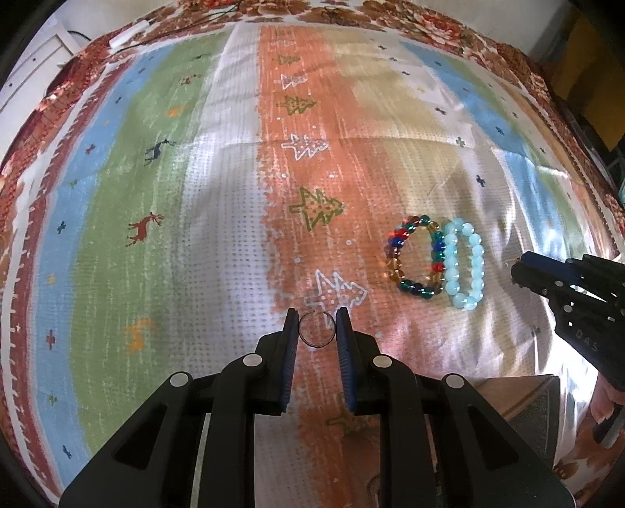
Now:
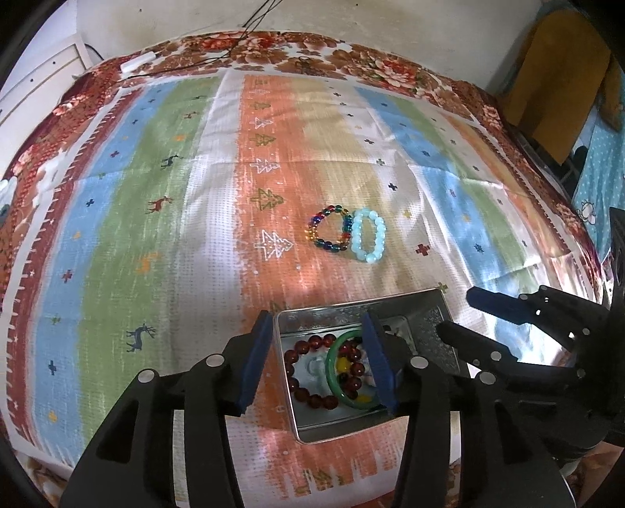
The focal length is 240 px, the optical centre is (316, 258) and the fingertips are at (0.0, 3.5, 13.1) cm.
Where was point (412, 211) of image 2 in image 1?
[506, 219]
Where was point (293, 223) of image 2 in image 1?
[364, 251]
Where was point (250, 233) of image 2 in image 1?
[296, 277]
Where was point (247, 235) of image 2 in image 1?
[291, 282]
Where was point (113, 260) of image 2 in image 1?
[94, 324]
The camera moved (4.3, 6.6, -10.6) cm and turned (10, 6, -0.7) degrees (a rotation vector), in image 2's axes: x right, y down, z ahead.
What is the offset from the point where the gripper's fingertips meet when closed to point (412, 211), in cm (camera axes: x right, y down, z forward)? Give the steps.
Match in image 1: (506, 219)
Lens distortion: too large to triangulate
Depth by eye: about 32.8 cm
Right of the camera: about 14.1 cm
Down from the camera: about -6.9 cm
Offset = (right, down, depth) - fingertips = (14.1, -6.9, 32.8) - (0.0, 3.5, 13.1) = (14.1, -10.4, 19.7) cm
Is that point where the fingertips would close? no
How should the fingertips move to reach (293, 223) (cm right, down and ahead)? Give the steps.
Match in image 1: (364, 251)
Lens distortion: small
With the camera's turn undone = (364, 251) rotated by (-10, -6, 0.7) degrees = (338, 293)
Shift in y = 293 - 223 = 70 px
Pixels from centre = 293 - 258 = 35 px
Depth = (focal length * move down - pixels from centre * move ahead) / shift = (240 * 6.6 - 35 * (-10.6)) / 70 = (1584 - (-371)) / 70 = 1955 / 70 = 27.9 cm
Right of the camera = (x - centre x) * depth / focal length = (293 - 316) * 27.9 / 240 = -2.7 cm
Down from the camera = (y - centre y) * depth / focal length = (223 - 258) * 27.9 / 240 = -4.1 cm
Offset = (right, down, depth) - fingertips = (-2.7, -4.1, 27.9) - (0.0, 3.5, 13.1) = (-2.7, -7.6, 14.8) cm
Is that point where the fingertips would close? no
